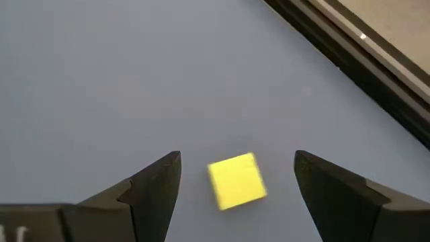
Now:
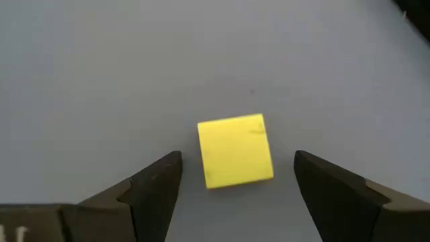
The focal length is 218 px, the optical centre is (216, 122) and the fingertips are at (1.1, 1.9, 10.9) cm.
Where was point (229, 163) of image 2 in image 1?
[233, 189]
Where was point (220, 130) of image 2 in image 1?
[224, 166]
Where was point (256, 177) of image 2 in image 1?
[254, 197]
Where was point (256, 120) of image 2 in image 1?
[248, 157]
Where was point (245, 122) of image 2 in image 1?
[241, 159]
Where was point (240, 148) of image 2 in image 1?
[239, 178]
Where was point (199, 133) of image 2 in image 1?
[210, 170]
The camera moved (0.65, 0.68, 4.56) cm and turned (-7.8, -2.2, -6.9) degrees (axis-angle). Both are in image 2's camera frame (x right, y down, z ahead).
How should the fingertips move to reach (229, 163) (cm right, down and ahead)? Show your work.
In image 1: (233, 189)
Lens distortion: small
With the camera's turn undone = (233, 189) rotated by (7.8, 2.2, 6.9) degrees = (235, 160)
Shift in x = 235 - 229 = 6 px, too small to triangulate
Depth ≈ 9.3 cm
Right of the camera = (x - centre x) * depth / focal length = (229 - 216) * 9.3 / 218 = 0.6 cm
Down from the camera = (y - centre y) * depth / focal length = (163 - 122) * 9.3 / 218 = 1.7 cm
Offset = (right, down, depth) - fingertips = (0.6, 1.7, 9.3) - (1.1, 1.9, 10.9) = (-0.5, -0.2, -1.6) cm
If I closed now, would that point be between the fingertips? yes
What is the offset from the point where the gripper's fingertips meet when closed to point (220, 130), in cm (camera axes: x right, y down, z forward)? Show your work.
In image 1: (224, 166)
Lens distortion: small
With the camera's turn undone = (224, 166) rotated by (7.8, 2.2, 6.9) degrees = (229, 137)
Shift in x = 229 - 220 = 9 px, too small to triangulate
Depth ≈ 9.6 cm
Right of the camera = (x - centre x) * depth / focal length = (220 - 216) * 9.6 / 218 = 0.2 cm
Down from the camera = (y - centre y) * depth / focal length = (130 - 122) * 9.6 / 218 = 0.4 cm
Offset = (right, down, depth) - fingertips = (0.2, 0.4, 9.6) - (1.1, 1.9, 10.9) = (-0.9, -1.5, -1.3) cm
If I closed now, would that point be between the fingertips? no
